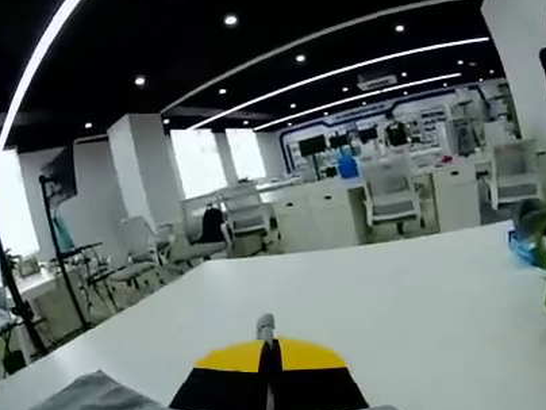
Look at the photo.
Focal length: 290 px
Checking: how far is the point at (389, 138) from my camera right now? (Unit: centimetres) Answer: 517.1 cm from the camera.
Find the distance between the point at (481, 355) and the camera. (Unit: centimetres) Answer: Close to 29.0 cm.
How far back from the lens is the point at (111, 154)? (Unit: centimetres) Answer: The depth is 485.2 cm.
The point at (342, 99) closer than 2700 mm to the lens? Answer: no
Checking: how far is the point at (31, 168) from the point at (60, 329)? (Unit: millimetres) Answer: About 3020 mm.
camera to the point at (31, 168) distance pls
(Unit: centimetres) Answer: 358.5 cm, roughly.
